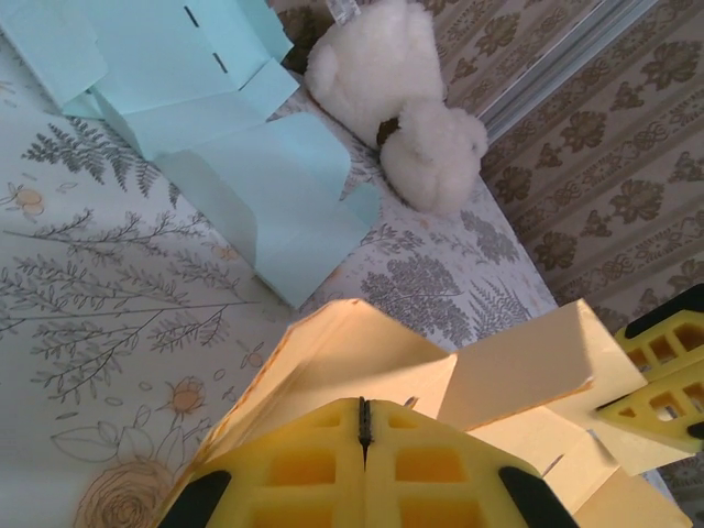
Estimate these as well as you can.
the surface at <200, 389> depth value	0.227 m
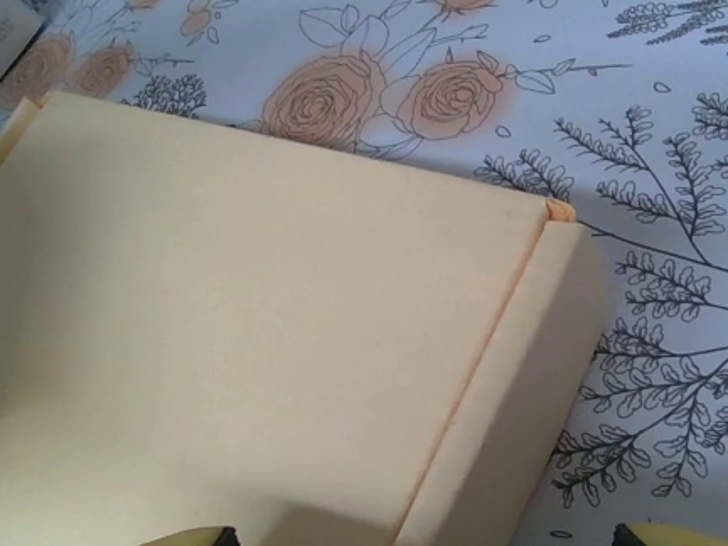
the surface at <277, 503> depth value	0.099 m
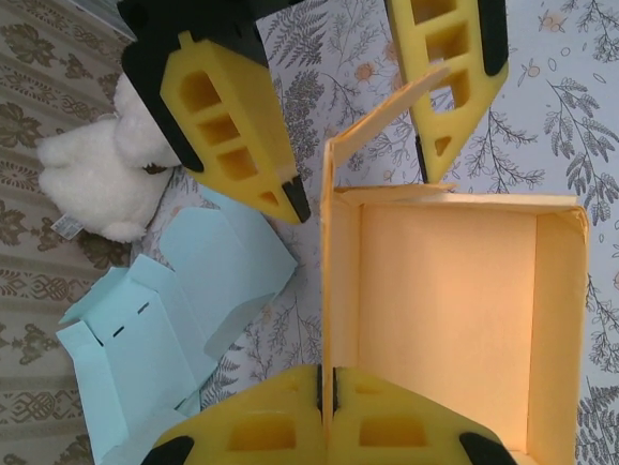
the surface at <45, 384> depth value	0.503 m
